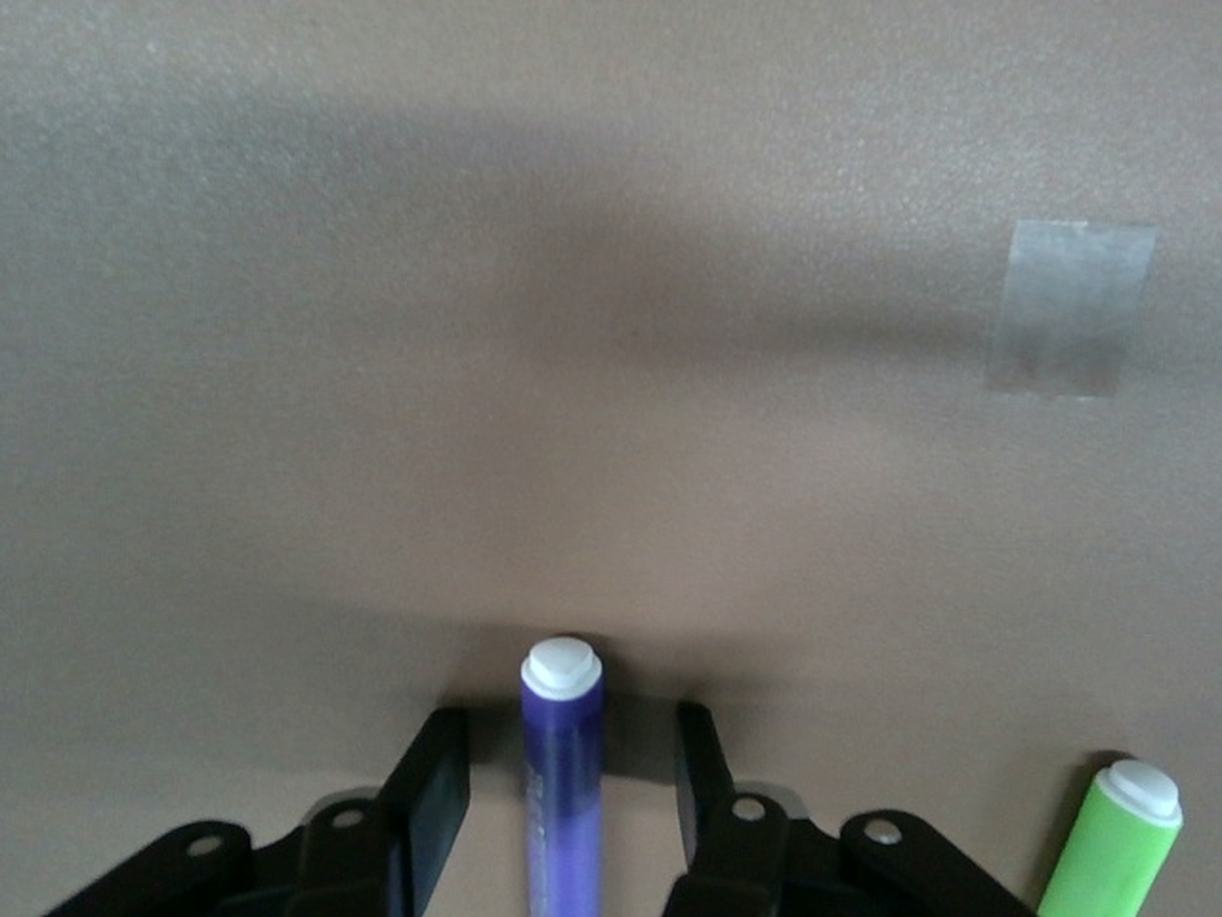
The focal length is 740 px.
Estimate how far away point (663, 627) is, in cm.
14.5
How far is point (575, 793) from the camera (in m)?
0.145
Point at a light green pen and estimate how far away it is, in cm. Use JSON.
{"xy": [1131, 820], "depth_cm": 15.1}
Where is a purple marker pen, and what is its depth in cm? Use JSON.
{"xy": [562, 669], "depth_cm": 14.0}
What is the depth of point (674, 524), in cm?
13.7
